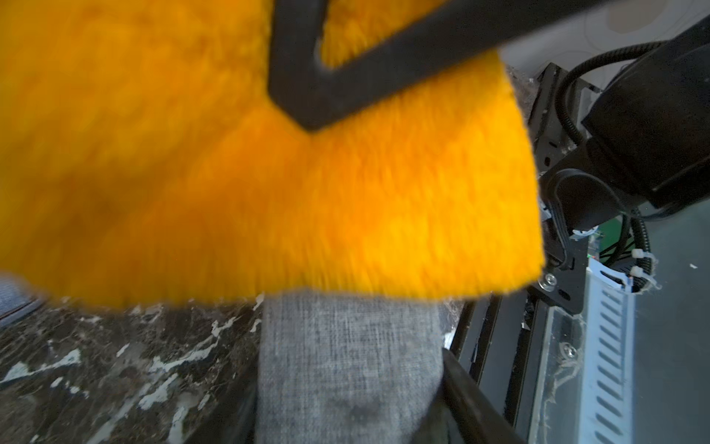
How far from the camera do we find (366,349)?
6.8 centimetres

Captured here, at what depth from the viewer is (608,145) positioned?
186mm

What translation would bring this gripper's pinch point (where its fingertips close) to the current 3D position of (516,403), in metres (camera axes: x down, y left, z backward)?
(0.068, -0.114, -0.076)

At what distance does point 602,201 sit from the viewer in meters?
0.199

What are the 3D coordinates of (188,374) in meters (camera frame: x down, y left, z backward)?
(0.085, 0.096, -0.146)

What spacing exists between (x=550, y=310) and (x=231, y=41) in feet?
0.877

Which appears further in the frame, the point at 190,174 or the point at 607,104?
the point at 607,104

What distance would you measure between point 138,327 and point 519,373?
10.22 inches

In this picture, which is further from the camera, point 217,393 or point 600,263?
point 600,263

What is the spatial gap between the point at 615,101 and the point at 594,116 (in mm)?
18

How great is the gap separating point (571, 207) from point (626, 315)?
100 millimetres

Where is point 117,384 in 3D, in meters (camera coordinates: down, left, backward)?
(0.085, 0.131, -0.138)

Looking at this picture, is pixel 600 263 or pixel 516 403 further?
pixel 600 263

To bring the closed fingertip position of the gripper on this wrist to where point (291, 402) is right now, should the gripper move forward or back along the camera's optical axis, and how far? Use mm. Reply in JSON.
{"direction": "back", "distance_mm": 29}

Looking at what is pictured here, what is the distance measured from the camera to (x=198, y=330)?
157mm

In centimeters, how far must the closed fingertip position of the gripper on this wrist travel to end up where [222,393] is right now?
10.0

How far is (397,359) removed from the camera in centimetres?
6.8

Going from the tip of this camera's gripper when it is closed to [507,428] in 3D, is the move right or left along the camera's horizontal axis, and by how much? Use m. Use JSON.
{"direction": "right", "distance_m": 0.035}

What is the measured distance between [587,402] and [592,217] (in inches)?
5.28

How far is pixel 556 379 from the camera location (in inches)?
7.08

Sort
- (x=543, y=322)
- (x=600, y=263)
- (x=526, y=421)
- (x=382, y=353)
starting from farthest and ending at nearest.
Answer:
(x=600, y=263), (x=543, y=322), (x=526, y=421), (x=382, y=353)

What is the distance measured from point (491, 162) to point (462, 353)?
6.62 inches

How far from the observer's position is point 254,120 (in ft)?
0.175

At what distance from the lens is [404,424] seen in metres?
0.067

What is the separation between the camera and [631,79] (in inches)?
6.38

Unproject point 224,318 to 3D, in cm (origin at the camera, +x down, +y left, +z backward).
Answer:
(5.9, 8.4, -16.3)

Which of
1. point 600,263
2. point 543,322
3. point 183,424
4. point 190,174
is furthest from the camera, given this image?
point 600,263
